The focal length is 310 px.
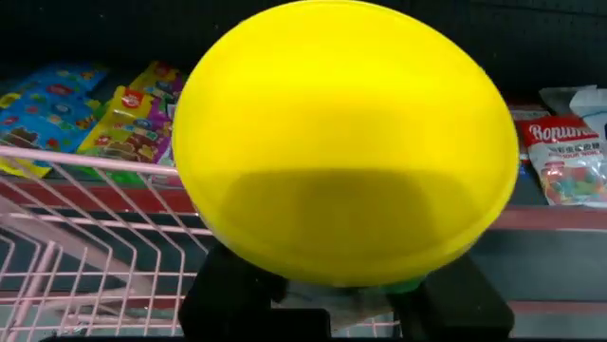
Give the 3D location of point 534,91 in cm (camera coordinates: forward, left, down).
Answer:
(66.9, -50.0, -18.7)

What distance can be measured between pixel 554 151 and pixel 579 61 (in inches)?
10.67

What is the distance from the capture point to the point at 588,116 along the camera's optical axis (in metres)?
0.572

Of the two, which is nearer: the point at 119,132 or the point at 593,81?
the point at 119,132

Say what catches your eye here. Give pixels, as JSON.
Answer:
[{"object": "yellow lid", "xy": [346, 142]}]

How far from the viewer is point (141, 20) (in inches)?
19.90

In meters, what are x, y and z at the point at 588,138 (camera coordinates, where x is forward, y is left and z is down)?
(0.540, -0.497, -0.069)

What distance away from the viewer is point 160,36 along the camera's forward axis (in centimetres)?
52.9

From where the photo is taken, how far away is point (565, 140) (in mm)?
537

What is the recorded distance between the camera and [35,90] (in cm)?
50.1

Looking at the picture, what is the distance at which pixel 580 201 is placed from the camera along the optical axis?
0.502 metres

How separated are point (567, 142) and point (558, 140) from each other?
0.016 metres

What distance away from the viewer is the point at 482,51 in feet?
1.973

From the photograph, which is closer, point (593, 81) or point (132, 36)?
point (132, 36)

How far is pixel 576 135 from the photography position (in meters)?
0.540

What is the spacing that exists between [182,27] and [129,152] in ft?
0.763

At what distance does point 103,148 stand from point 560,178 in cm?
72.3
